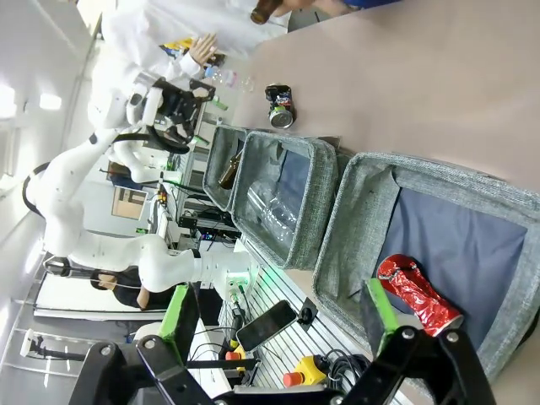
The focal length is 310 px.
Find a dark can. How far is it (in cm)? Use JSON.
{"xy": [282, 116], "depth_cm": 70.8}
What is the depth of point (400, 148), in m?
0.43
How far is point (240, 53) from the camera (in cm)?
112.3
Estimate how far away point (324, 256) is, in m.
0.44
